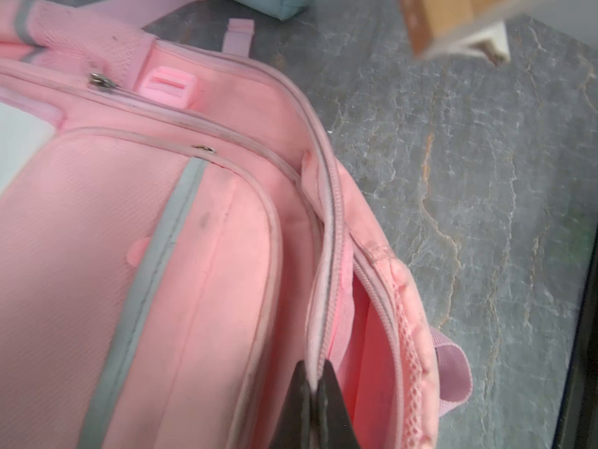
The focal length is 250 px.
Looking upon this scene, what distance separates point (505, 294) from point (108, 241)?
272 millimetres

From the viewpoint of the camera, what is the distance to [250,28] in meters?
0.275

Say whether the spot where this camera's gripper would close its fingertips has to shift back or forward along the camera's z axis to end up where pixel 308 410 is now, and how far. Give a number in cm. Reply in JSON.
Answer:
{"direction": "back", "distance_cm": 2.4}

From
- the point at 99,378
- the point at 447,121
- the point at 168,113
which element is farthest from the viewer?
the point at 447,121

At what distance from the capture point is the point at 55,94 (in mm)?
172

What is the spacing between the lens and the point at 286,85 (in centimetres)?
15.1

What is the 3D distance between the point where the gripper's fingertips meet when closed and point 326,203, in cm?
6.2

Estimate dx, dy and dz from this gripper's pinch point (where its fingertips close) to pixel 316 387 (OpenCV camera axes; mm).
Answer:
(0, -5, -16)

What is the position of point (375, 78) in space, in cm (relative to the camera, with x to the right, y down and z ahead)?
(8.0, -14.2, 25.8)

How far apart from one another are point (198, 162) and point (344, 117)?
0.492ft

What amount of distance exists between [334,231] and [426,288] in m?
0.133

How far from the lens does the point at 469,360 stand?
0.576ft

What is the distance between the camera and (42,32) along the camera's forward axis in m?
0.187

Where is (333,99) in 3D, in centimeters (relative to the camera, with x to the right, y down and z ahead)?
(3.5, -11.5, 24.8)

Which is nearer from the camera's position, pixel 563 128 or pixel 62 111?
pixel 62 111

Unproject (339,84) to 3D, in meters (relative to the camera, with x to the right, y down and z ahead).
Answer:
(0.042, -0.132, 0.254)

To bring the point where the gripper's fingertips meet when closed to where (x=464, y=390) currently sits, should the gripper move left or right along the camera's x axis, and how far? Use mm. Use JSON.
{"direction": "right", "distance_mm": 107}

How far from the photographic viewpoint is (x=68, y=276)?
126mm

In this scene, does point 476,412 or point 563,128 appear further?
point 563,128

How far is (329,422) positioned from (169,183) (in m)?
0.136

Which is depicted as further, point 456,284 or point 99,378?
point 456,284

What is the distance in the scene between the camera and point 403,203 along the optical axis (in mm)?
214

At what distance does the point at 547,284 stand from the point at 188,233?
0.893 feet

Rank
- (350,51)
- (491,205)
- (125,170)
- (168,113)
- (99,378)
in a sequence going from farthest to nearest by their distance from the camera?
(350,51)
(491,205)
(168,113)
(125,170)
(99,378)

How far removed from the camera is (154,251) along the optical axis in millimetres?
128

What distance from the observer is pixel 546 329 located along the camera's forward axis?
18.3 centimetres

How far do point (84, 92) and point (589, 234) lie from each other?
411 mm
